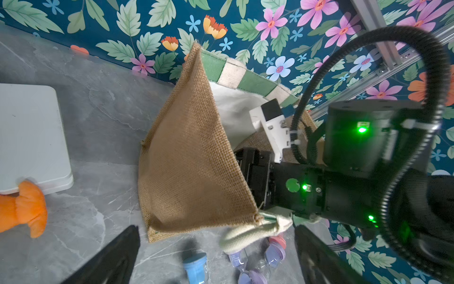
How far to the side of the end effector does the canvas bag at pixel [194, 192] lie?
Left: 2.6 centimeters.
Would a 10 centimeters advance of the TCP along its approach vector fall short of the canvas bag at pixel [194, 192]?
No.
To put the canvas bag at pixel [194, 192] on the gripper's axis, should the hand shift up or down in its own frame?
Down.
